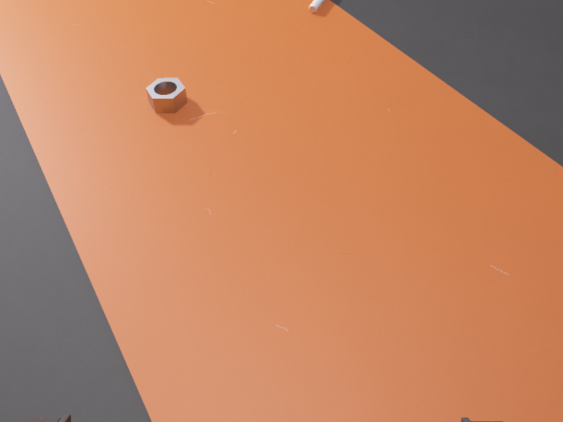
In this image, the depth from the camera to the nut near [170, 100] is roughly 30.0 cm.
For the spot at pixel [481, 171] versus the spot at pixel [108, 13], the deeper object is the spot at pixel [108, 13].
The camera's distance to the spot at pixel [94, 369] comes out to 20.6 cm.
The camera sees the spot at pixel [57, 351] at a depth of 21.1 cm.
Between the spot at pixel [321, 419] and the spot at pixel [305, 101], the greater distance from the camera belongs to the spot at pixel [305, 101].
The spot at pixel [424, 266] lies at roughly 23.6 cm from the camera.
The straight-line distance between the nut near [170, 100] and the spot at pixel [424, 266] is 16.0 cm.
